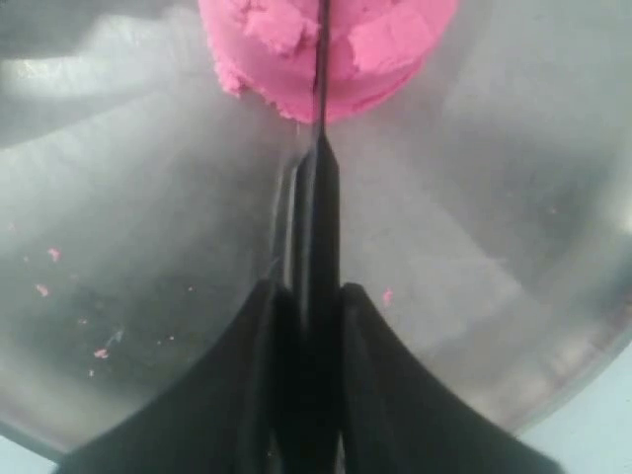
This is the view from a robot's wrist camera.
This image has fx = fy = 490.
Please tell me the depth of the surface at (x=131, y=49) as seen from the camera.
5.3 inches.
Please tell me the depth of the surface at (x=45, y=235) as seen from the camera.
5.2 inches.
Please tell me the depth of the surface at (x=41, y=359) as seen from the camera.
5.2 inches.
